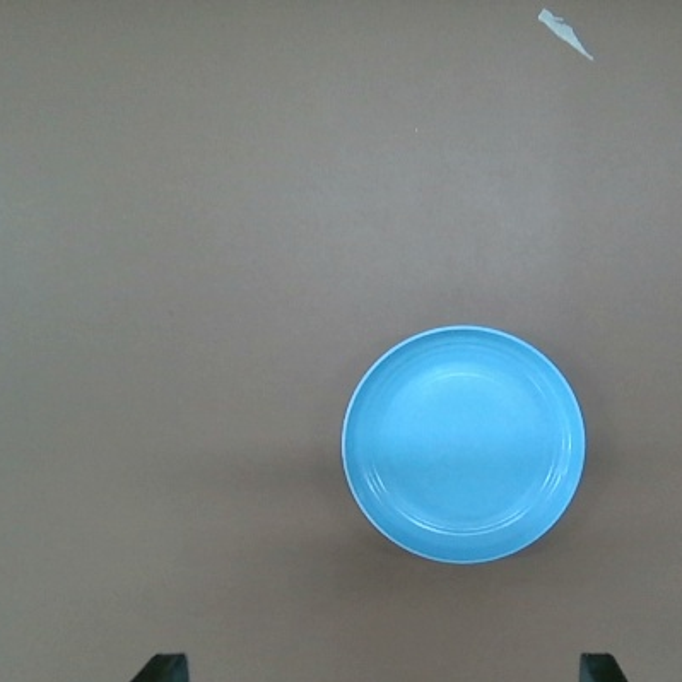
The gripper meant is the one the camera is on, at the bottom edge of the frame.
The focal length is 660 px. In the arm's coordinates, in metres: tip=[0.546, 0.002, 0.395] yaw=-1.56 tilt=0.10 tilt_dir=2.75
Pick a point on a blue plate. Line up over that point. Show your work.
Blue plate: at (462, 428)
Going straight down, the gripper lands at: (433, 407)
Offset right in the picture ≈ 0.023 m
Offset up in the picture ≈ -0.018 m
Picture right, in the arm's axes = (cos(yaw), sin(yaw)) = (cos(-1.56), sin(-1.56)) = (0.011, -1.000)
Picture up, in the arm's axes = (-sin(yaw), cos(yaw)) = (1.000, 0.011)
Move = offset right × picture right + offset up × picture up = 0.023 × (0.011, -1.000) + (-0.018) × (1.000, 0.011) = (-0.018, -0.023) m
Target = tip + move = (0.546, 0.002) + (-0.018, -0.023) = (0.528, -0.021) m
Length of the move = √((-0.018)² + (-0.023)²) = 0.029 m
Lined up before moving (within 0.02 m)? 0.029 ≥ 0.02, so no
